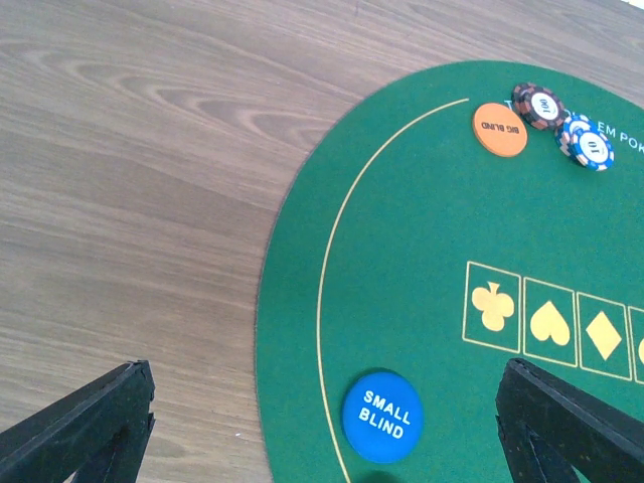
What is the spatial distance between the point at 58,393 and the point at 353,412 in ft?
0.50

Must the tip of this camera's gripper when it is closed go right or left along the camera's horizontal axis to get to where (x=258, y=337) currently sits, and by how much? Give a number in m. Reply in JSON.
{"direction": "left", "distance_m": 0.036}

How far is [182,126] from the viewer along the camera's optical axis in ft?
0.85

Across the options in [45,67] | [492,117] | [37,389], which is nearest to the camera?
[37,389]

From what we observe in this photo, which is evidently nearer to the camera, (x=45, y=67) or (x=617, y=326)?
(x=45, y=67)

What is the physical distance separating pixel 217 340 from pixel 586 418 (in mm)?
188

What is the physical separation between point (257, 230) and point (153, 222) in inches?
2.42

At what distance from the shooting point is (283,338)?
229 mm

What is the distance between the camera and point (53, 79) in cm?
24.9

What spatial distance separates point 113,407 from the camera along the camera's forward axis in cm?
7.6

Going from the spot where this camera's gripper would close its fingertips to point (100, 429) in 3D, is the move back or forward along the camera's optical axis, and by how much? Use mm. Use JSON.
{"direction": "back", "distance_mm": 23}

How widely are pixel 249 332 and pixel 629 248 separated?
1.006ft

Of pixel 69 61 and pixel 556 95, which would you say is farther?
pixel 556 95

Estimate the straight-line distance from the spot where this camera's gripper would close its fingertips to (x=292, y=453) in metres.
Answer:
0.14

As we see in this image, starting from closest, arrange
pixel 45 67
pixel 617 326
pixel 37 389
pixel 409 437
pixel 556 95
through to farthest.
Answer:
pixel 37 389
pixel 409 437
pixel 45 67
pixel 617 326
pixel 556 95

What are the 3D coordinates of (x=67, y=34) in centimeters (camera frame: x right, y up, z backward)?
(-16.9, 14.1, -26.1)

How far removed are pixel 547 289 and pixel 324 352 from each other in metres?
0.17

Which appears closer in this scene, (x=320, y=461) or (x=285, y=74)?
(x=320, y=461)

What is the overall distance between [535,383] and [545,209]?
0.877 ft

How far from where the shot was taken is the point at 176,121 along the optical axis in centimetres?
26.0

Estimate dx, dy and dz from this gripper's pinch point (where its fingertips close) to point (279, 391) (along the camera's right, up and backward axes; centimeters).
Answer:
(-2.4, -4.7, -12.4)

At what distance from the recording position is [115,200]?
23.4cm

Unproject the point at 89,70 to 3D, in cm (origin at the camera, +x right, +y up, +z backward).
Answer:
(-15.2, 11.5, -25.7)

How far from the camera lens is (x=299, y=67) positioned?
297 mm

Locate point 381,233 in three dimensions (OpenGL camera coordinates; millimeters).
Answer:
(41, 8, -266)

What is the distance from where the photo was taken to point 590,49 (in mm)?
389

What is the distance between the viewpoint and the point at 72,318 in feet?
0.69
